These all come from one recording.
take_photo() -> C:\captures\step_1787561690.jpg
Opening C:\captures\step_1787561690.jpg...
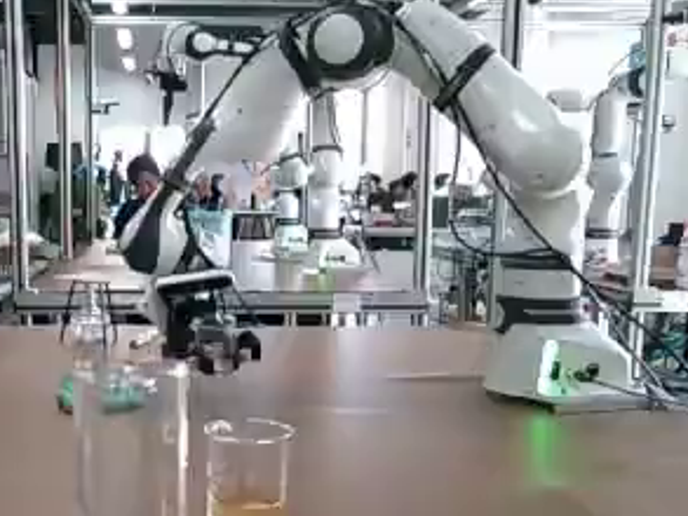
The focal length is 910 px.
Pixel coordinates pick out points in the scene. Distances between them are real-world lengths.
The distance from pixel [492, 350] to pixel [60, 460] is 0.68 m.
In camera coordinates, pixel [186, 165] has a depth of 1.39 m.
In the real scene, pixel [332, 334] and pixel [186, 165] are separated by 0.62 m, point to point.
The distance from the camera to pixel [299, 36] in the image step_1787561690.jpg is 1.38 m.
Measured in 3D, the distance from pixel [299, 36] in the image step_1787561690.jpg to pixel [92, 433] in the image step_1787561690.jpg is 1.30 m.
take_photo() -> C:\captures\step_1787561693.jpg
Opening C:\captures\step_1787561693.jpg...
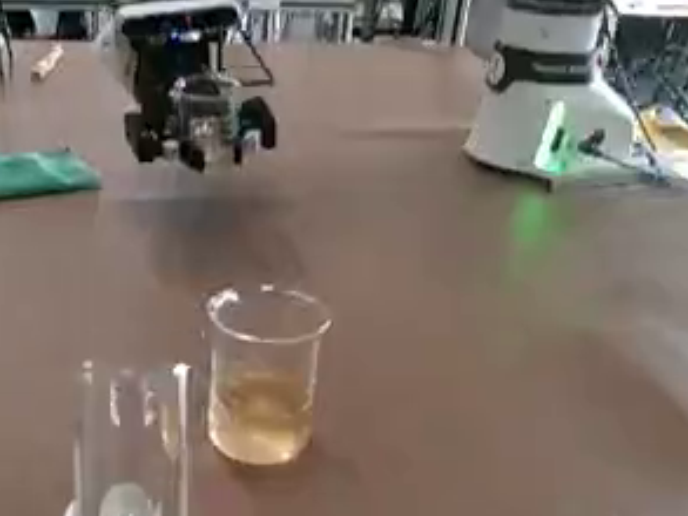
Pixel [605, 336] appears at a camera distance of 0.81 m.
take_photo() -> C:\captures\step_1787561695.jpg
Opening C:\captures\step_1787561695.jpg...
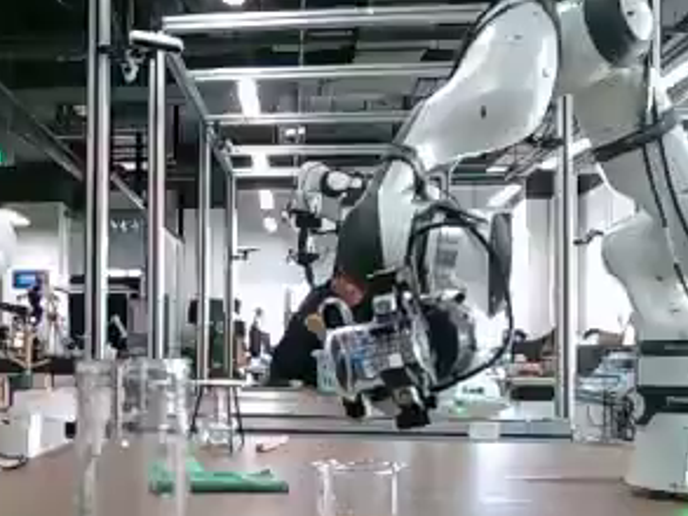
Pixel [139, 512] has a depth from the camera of 0.13 m.
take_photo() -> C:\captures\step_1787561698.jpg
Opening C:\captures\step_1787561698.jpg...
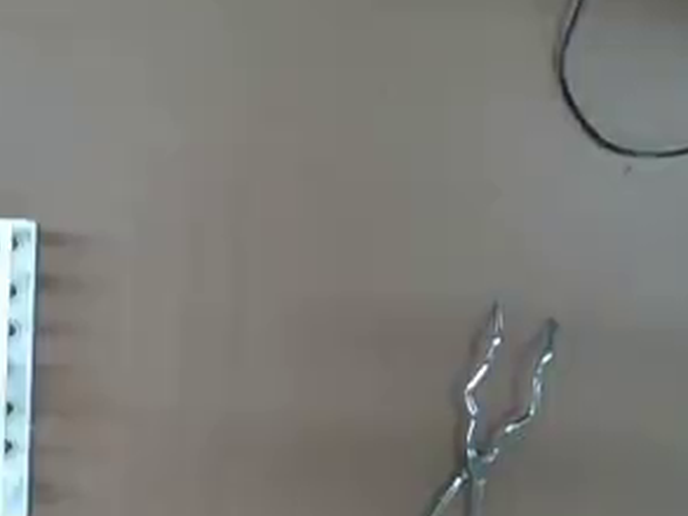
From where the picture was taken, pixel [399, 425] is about 0.66 m away.
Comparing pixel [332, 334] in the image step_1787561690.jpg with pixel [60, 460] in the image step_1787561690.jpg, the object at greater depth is pixel [332, 334] in the image step_1787561690.jpg.
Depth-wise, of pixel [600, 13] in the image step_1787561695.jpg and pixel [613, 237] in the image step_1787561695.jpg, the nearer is pixel [600, 13] in the image step_1787561695.jpg.
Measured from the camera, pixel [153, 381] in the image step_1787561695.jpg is 0.13 m away.
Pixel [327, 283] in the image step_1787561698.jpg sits 0.65 m from the camera.
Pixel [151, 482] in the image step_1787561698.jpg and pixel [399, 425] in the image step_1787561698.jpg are 0.18 m apart.
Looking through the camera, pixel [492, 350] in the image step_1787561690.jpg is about 1.39 m away.
